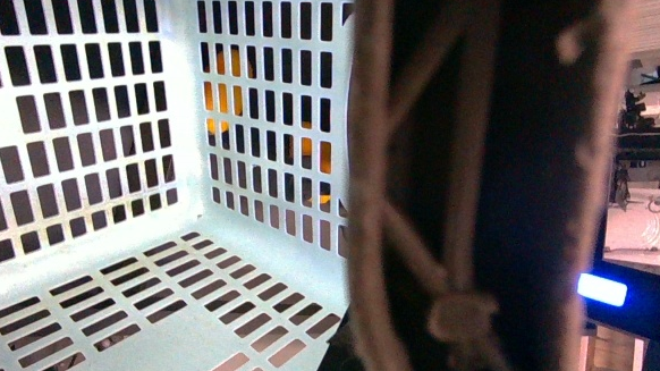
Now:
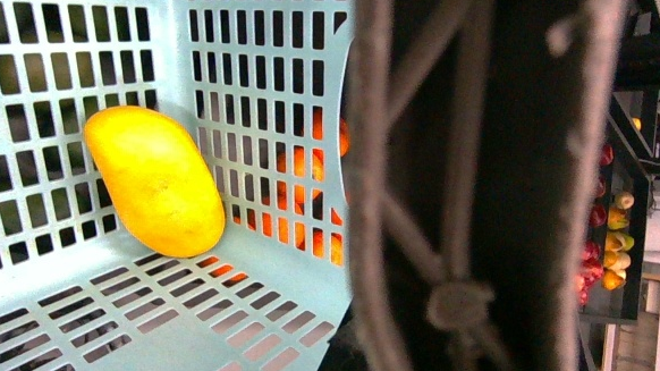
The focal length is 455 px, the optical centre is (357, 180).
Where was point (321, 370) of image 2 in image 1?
on the gripper
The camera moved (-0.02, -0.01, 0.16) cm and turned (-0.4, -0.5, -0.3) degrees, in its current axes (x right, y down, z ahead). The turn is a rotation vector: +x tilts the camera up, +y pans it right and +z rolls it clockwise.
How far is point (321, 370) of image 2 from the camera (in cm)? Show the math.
In image 1: it moves with the camera, so can't triangulate
Depth ≈ 6.7 cm
